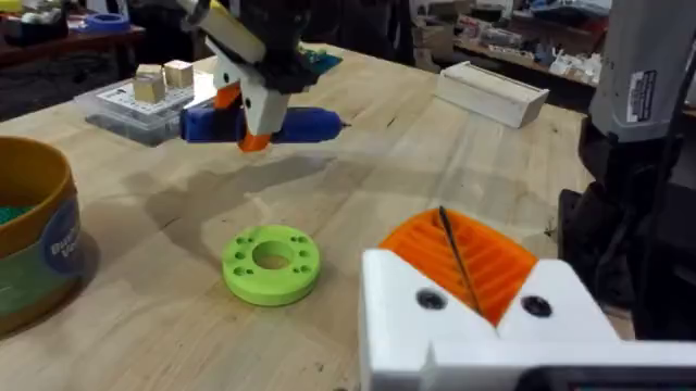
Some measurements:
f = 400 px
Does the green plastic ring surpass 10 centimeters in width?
No

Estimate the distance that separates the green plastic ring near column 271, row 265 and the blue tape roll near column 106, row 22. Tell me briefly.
Approximately 133.7 centimeters.

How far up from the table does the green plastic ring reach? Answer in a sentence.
I'd say 2.1 centimeters.

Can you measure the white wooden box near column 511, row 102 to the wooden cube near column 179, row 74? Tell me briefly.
Roughly 55.8 centimeters.

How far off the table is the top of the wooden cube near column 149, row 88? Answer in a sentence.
Its top is 6.5 centimeters up.

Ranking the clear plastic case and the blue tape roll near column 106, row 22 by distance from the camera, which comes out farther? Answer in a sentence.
The blue tape roll lies farther out.

